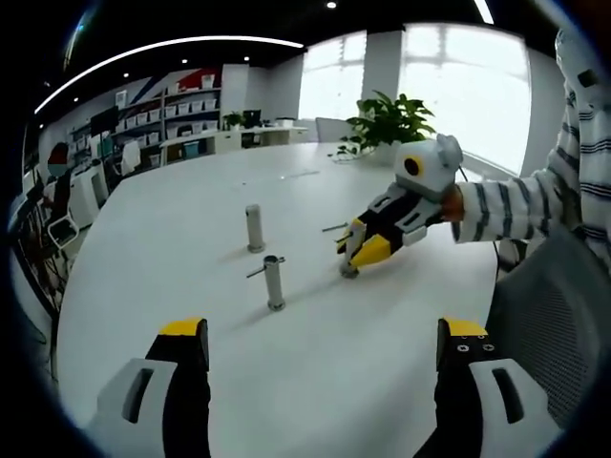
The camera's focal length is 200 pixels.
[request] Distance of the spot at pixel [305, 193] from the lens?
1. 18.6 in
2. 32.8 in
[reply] 1. 18.6 in
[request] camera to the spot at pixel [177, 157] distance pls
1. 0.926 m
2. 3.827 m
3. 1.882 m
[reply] 2. 3.827 m
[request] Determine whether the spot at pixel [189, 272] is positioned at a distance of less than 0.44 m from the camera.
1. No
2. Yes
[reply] 2. Yes
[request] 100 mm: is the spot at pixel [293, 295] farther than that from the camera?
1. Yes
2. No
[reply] 1. Yes
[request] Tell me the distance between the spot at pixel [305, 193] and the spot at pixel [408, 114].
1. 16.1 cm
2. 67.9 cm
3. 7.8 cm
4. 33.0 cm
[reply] 2. 67.9 cm
